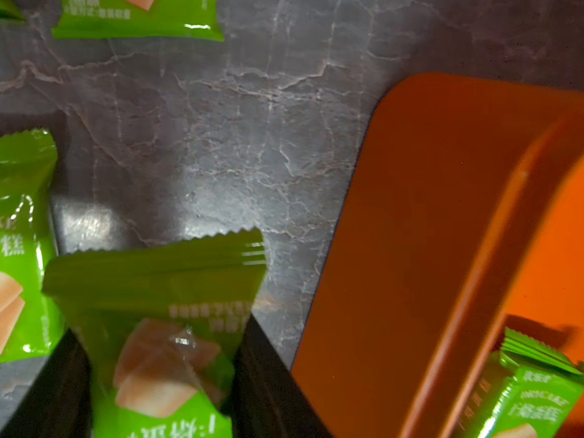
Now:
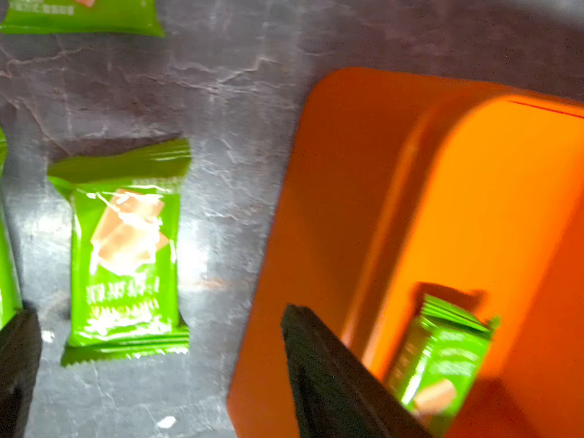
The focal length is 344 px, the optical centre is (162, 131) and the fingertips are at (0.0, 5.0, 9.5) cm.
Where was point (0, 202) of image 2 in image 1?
[49, 211]
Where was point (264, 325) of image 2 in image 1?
[320, 350]
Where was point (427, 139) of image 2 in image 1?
[542, 164]
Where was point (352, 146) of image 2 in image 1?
[437, 164]
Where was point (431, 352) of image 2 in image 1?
[511, 392]
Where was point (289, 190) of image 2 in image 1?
[352, 206]
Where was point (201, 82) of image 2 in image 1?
[259, 89]
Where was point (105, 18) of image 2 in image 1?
[162, 21]
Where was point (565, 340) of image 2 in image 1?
out of view
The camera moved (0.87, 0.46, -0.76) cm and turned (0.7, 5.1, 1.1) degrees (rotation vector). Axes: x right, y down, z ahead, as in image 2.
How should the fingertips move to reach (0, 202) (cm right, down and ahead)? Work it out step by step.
In image 1: (49, 211)
Lens distortion: small
With the camera's turn undone = (49, 211) rotated by (-0.7, -5.1, -1.1) degrees = (15, 221)
Disparity in y = 221 - 202 = 19 px
Pixels from centre = 221 - 131 = 90 px
Depth = (focal length * move down - pixels from centre * move ahead) / disparity = (344 * 0.46 - 90 * (-0.76)) / 19 = (158.24 - (-68.4)) / 19 = 226.64 / 19 = 11.9 cm
Right of the camera: about -5.6 cm
Down from the camera: about 2.3 cm
Offset = (right, down, depth) - fingertips = (-5.6, 2.3, 11.9) - (0.0, 5.0, 9.5) = (-5.6, -2.7, 2.4) cm
Between the fingers? no
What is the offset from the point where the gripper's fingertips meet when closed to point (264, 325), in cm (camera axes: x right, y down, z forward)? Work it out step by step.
In image 1: (320, 350)
Lens distortion: small
With the camera's turn undone = (320, 350) rotated by (-0.7, -5.1, -1.1) degrees = (289, 345)
Disparity in x = 289 - 264 = 25 px
Pixels from centre = 289 - 162 = 127 px
Depth = (focal length * move right - pixels from centre * move ahead) / disparity = (344 * 0.87 - 127 * (-0.76)) / 25 = (299.28 - (-96.52)) / 25 = 395.8 / 25 = 15.8 cm
Right of the camera: about 4.7 cm
Down from the camera: about 8.3 cm
Offset = (right, down, depth) - fingertips = (4.7, 8.3, 15.8) - (0.0, 5.0, 9.5) = (4.7, 3.3, 6.3) cm
Between the fingers? no
